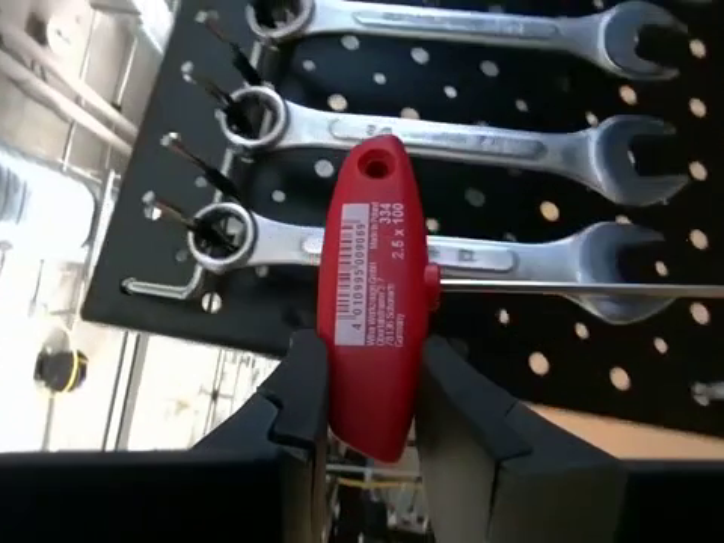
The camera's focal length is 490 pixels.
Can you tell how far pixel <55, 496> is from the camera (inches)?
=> 1.3 in.
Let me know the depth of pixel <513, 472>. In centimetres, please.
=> 6.2 cm.
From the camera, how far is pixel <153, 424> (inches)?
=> 115.8 in.
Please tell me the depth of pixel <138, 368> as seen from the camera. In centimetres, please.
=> 280.3 cm.
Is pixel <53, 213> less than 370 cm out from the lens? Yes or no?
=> Yes.
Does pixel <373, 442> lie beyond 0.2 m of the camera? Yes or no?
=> No.
